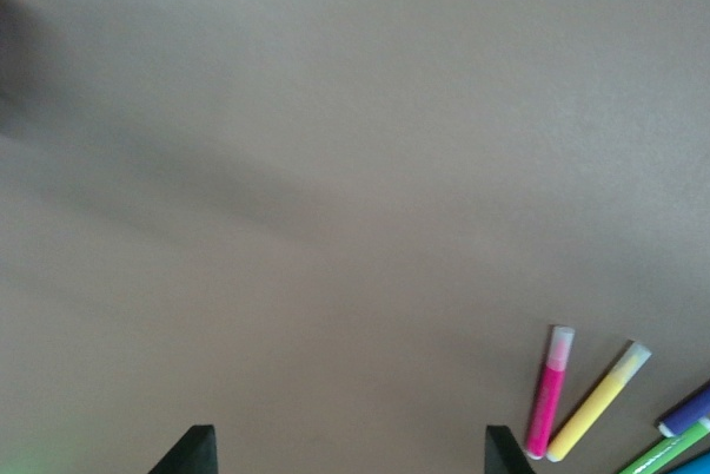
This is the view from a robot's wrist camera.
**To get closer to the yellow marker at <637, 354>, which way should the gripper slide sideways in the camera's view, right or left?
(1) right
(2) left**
(1) right

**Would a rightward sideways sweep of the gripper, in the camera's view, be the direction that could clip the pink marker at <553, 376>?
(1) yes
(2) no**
(1) yes

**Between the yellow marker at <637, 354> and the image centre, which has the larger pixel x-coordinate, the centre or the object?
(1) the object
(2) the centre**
(1) the object

